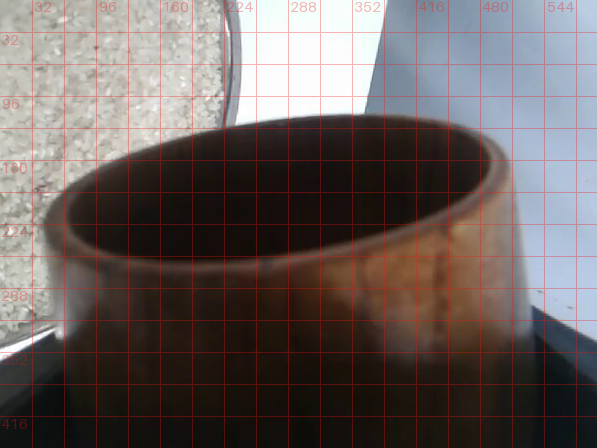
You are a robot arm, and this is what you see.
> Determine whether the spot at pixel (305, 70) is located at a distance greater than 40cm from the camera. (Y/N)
N.
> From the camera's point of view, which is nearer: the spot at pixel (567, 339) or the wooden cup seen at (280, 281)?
The wooden cup seen at (280, 281).
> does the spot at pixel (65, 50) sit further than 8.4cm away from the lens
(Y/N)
Y.
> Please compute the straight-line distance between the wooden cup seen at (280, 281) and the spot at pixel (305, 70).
Around 29.7cm.
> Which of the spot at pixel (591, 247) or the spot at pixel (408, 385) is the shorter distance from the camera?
The spot at pixel (408, 385).
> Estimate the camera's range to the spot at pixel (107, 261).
Around 6.3cm.
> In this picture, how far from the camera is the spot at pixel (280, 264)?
Around 5.8cm.
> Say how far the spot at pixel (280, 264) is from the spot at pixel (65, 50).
Around 16.1cm.
